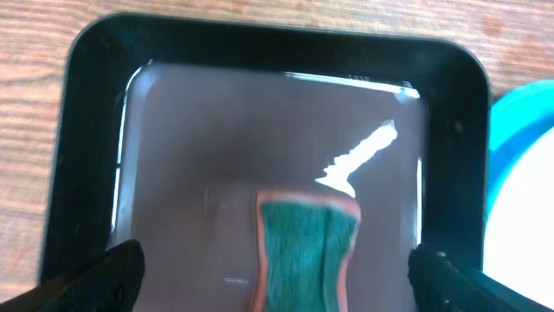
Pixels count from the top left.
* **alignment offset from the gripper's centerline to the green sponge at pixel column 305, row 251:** Right: 14 millimetres / down: 26 millimetres.
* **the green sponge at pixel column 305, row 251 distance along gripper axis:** 28 millimetres.
